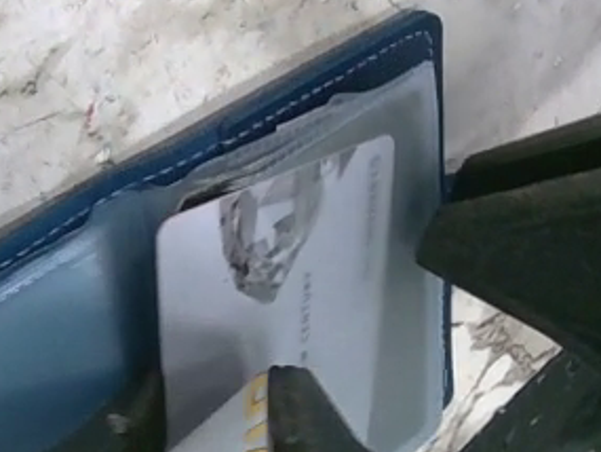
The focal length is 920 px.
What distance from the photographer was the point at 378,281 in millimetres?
180

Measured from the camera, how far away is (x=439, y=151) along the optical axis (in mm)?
187

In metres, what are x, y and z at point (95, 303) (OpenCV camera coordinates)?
(-0.031, 0.011, 0.134)

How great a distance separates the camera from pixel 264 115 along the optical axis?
0.521ft

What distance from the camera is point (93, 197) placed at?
0.137 meters

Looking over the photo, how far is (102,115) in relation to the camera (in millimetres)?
135

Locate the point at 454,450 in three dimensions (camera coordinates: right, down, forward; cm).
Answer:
(4.4, 6.5, 26.5)

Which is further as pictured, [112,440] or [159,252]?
[159,252]

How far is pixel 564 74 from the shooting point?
23.8 cm

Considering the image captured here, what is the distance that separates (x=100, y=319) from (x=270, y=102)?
0.049 metres

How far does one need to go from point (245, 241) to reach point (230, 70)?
0.028m

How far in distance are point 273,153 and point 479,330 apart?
119mm

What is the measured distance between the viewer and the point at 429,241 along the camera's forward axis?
16.8cm

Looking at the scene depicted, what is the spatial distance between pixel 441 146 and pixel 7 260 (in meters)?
0.094

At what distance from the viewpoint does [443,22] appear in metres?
0.192

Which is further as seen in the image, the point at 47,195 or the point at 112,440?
the point at 47,195

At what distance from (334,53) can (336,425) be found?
8.0cm

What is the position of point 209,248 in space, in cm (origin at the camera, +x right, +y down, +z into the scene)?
(-1.4, 0.4, 14.3)

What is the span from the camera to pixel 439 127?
0.190 meters

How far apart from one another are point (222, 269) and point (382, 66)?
0.057 meters
